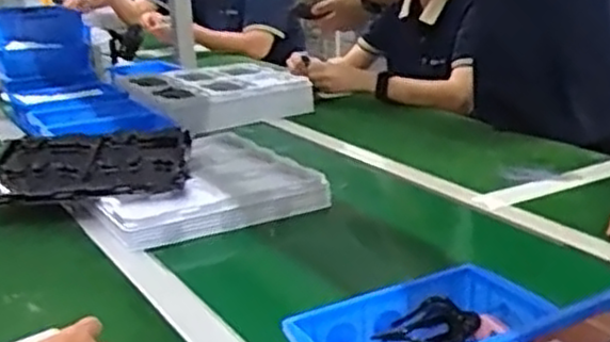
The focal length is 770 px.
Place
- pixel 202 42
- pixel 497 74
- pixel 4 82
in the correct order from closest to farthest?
1. pixel 497 74
2. pixel 4 82
3. pixel 202 42

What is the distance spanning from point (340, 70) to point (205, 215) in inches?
32.27

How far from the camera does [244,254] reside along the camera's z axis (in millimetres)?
1023

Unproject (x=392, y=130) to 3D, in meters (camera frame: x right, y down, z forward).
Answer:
(0.183, -0.085, 1.595)

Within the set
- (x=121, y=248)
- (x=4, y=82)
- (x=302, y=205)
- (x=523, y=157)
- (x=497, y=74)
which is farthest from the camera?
(x=4, y=82)

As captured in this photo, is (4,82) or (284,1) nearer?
(4,82)

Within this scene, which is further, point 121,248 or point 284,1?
point 284,1

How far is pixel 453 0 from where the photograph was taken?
1747 mm

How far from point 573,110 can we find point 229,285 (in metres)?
0.79

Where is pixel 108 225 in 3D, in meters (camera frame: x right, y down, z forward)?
(-0.247, 0.069, 0.997)

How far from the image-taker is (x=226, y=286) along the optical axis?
101.7 centimetres

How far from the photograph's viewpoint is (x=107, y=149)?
1177 mm

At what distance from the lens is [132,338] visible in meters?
0.73

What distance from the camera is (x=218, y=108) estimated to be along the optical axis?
156.7 centimetres

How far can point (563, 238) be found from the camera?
912mm

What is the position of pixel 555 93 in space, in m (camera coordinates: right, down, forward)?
(0.480, -0.150, 1.446)

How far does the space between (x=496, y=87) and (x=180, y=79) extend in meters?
0.68

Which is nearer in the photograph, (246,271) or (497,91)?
(246,271)

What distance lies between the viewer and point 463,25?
5.508 ft

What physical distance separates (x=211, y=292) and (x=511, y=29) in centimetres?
78.0

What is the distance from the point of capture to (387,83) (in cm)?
165.5

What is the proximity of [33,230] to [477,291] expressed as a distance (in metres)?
0.64

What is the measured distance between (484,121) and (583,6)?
0.33m
